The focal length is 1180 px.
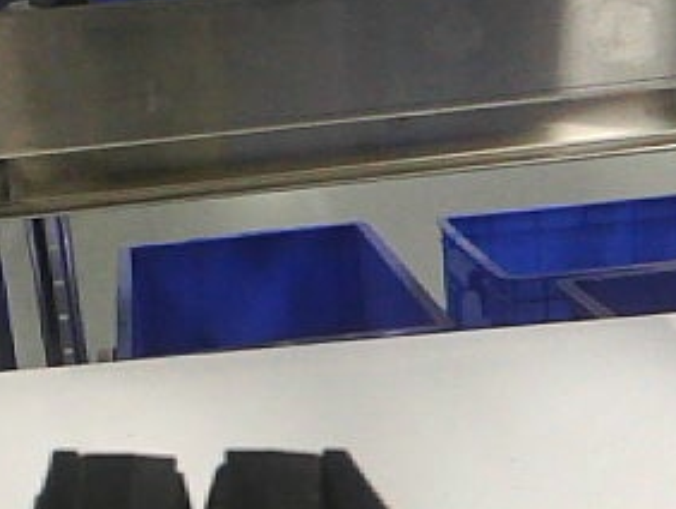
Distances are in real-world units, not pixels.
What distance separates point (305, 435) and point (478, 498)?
0.081 m

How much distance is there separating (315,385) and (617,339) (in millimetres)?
146

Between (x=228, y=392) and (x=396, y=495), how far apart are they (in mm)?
102

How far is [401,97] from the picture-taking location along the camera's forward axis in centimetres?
59.1

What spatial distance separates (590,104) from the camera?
2.071 feet

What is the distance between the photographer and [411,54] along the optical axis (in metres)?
0.584

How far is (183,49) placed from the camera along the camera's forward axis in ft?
1.849

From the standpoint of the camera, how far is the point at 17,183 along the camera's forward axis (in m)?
0.595

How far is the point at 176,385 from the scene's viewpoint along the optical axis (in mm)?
542

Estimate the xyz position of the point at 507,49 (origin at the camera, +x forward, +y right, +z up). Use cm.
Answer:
(59.2, 8.2, 10.0)

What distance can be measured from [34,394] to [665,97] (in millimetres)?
351

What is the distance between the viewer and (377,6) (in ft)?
1.882

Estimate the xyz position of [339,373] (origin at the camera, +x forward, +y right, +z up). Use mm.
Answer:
(550, 0, -55)

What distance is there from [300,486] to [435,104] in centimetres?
49.9

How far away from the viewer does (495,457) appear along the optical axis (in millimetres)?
494

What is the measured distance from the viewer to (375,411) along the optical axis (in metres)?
0.526

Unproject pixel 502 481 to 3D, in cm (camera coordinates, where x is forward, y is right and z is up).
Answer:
(47.8, 6.3, -8.9)

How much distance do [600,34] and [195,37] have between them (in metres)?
0.198
